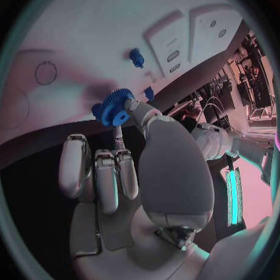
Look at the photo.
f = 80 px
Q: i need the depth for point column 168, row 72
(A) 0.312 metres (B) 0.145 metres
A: (B)
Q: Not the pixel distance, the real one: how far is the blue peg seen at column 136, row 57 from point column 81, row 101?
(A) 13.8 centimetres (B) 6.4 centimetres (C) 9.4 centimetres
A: (C)
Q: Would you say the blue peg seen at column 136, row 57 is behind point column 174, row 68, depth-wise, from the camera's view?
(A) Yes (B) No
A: (B)
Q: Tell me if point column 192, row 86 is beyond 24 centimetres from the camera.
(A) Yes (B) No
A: (A)
